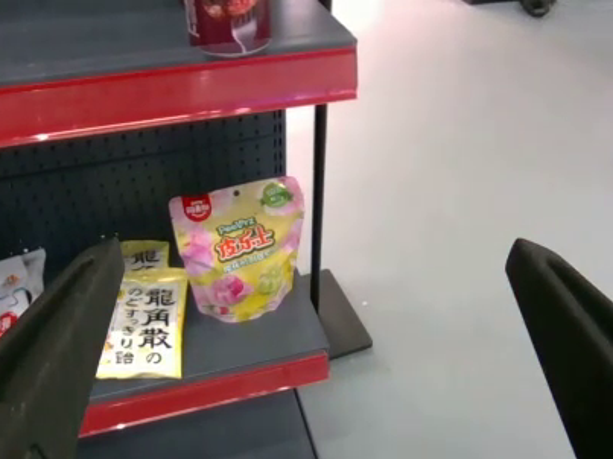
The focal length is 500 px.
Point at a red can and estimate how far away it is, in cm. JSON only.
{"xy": [230, 23], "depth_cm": 35.8}
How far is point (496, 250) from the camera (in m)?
1.62
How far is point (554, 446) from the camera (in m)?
1.16
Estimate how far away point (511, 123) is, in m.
2.08
